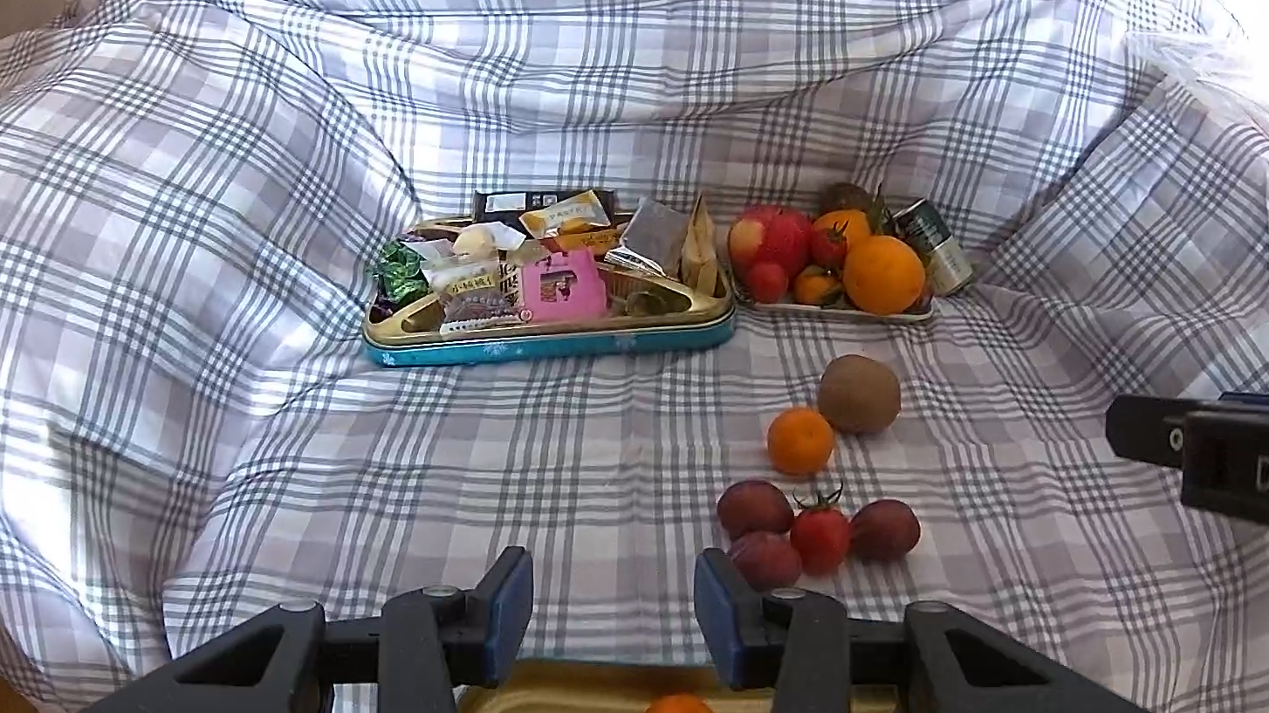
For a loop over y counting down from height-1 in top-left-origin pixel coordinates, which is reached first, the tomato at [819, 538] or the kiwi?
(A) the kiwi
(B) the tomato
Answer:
(B)
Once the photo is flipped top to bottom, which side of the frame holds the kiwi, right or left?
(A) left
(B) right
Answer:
(B)
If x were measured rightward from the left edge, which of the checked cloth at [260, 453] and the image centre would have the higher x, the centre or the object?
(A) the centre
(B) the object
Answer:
(A)
